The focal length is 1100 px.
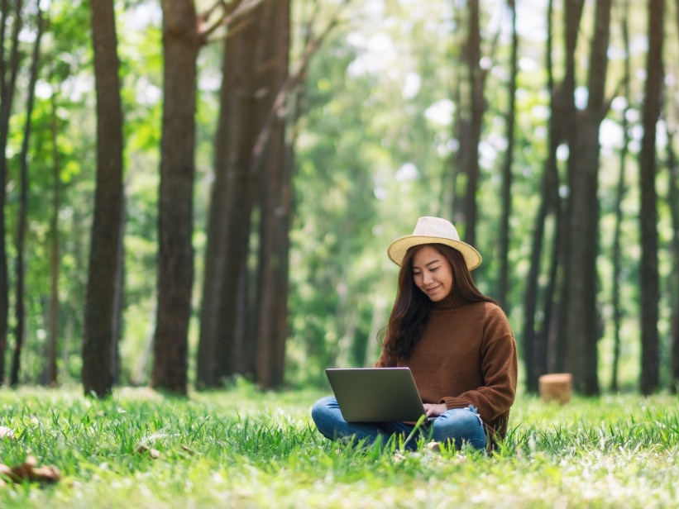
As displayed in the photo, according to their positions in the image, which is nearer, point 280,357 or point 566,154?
point 566,154

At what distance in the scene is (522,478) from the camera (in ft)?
15.5

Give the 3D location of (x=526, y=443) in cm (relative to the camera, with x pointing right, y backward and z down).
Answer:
(106, -623, 108)

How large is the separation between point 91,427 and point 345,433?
176cm

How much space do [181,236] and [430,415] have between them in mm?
7617

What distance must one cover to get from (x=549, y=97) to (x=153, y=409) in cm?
1070

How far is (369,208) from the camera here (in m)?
32.7

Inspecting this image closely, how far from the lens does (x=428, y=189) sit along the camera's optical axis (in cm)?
3340

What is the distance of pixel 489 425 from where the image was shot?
594cm

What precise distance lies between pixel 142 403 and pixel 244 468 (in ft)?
16.1

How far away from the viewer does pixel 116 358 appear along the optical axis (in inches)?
970

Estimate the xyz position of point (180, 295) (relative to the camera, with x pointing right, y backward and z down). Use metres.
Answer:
(-1.87, -13.10, 0.48)

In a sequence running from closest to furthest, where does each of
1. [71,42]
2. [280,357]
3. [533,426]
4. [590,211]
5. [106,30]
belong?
[533,426] < [106,30] < [590,211] < [71,42] < [280,357]

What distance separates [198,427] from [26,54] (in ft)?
48.4

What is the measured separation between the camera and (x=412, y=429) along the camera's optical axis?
607cm

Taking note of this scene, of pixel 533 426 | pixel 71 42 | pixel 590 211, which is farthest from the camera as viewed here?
pixel 71 42

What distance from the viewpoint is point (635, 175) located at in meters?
28.5

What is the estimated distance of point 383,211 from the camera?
33.7 metres

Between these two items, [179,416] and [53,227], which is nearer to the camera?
[179,416]

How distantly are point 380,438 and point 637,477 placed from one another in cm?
124

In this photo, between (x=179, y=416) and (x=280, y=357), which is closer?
(x=179, y=416)

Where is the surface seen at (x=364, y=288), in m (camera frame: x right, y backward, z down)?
(0.79, -35.19, 1.10)

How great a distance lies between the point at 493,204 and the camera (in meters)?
36.5
